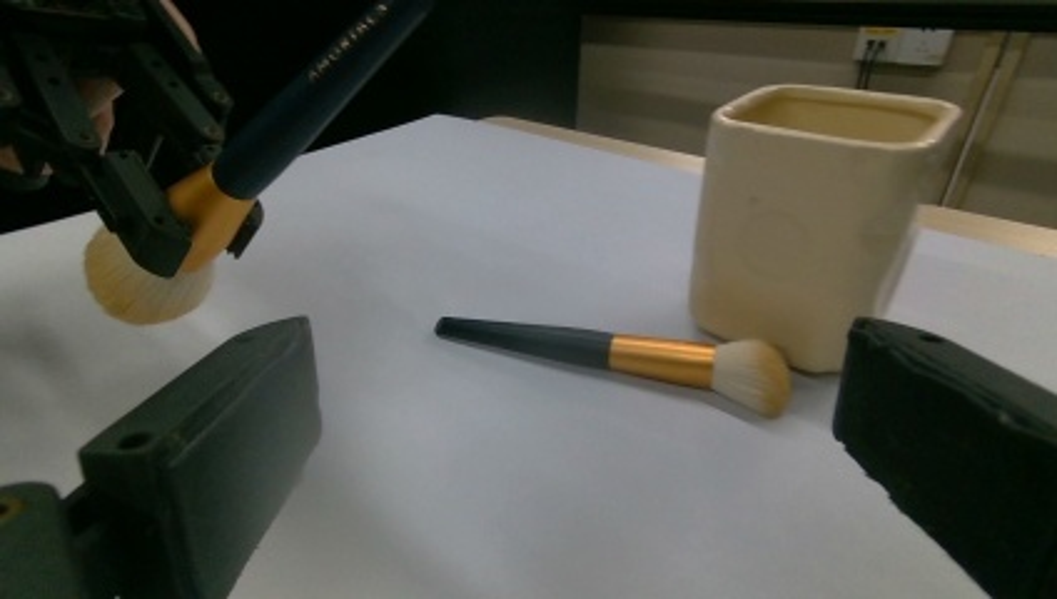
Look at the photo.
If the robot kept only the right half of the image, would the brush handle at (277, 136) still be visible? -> No
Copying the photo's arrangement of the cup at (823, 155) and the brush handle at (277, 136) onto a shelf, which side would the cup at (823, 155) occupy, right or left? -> Right
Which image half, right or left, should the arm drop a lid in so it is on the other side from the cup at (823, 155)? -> Left
